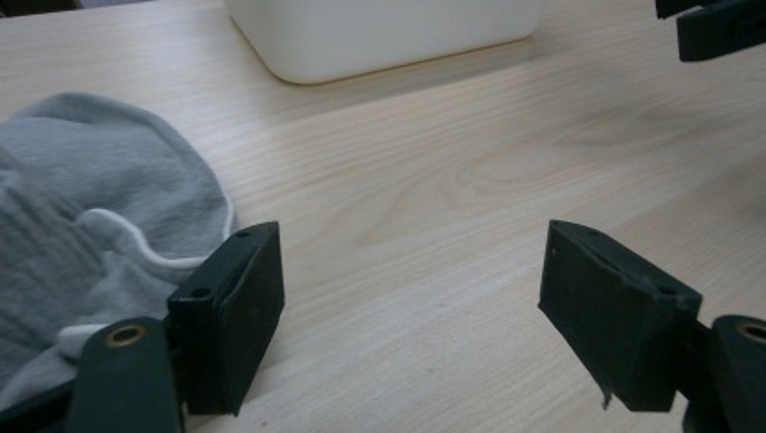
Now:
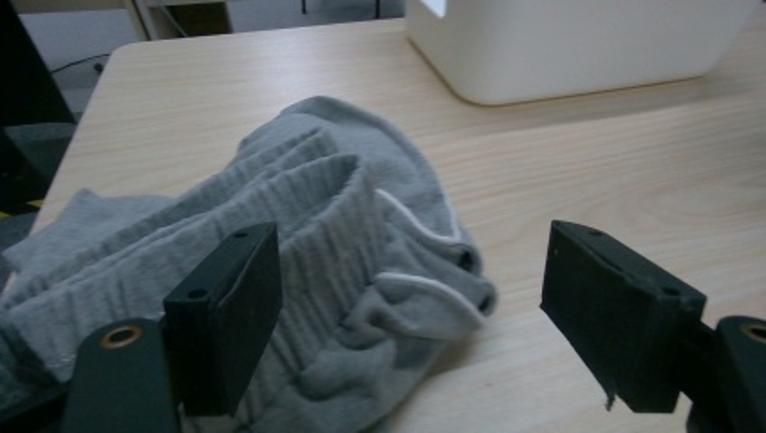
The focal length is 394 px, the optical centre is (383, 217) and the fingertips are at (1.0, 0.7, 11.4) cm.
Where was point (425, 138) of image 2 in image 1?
[234, 128]
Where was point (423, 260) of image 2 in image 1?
[150, 294]
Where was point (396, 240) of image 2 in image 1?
[109, 275]
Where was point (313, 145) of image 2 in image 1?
out of view
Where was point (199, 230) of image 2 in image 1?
out of view
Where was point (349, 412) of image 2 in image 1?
out of view
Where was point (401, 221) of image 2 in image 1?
[130, 245]
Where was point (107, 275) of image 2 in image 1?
out of view
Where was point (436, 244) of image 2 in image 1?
[167, 270]
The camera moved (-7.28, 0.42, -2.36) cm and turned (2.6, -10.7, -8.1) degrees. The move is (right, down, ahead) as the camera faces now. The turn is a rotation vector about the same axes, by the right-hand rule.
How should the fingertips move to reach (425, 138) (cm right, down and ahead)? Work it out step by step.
Match in image 1: (234, 128)
Lens distortion: small
With the camera's turn undone = (234, 128) rotated by (-2.6, 10.7, 8.1) degrees = (326, 136)
Parallax in x = 326 - 425 = -99 px
Pixels from centre = 326 - 383 = -57 px
Depth = (focal length * move right - pixels from centre * move ahead) / parallax = (394 * (-7.28) - (-57) * (-2.36)) / (-99) = (-2868.32 - 134.52) / (-99) = -3002.84 / (-99) = 30.3 cm
Right of the camera = (x - centre x) * depth / focal length = (425 - 383) * 30.3 / 394 = 3.2 cm
Down from the camera = (y - centre y) * depth / focal length = (138 - 217) * 30.3 / 394 = -6.1 cm
From the fingertips = (right, down, depth) - fingertips = (3.2, -6.1, 30.3) - (1.0, 0.7, 11.4) = (2.2, -6.8, 18.9) cm
Between the fingers? no
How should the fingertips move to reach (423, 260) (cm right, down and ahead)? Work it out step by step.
Match in image 1: (150, 294)
Lens distortion: small
With the camera's turn undone = (150, 294) rotated by (-2.6, 10.7, 8.1) degrees = (230, 279)
Parallax in x = 230 - 423 = -193 px
Pixels from centre = 230 - 383 = -153 px
Depth = (focal length * move right - pixels from centre * move ahead) / parallax = (394 * (-7.28) - (-153) * (-2.36)) / (-193) = (-2868.32 - 361.08) / (-193) = -3229.4 / (-193) = 16.7 cm
Right of the camera = (x - centre x) * depth / focal length = (423 - 383) * 16.7 / 394 = 1.7 cm
Down from the camera = (y - centre y) * depth / focal length = (260 - 217) * 16.7 / 394 = 1.8 cm
From the fingertips = (right, down, depth) - fingertips = (1.7, 1.8, 16.7) - (1.0, 0.7, 11.4) = (0.7, 1.1, 5.3) cm
Between the fingers? no
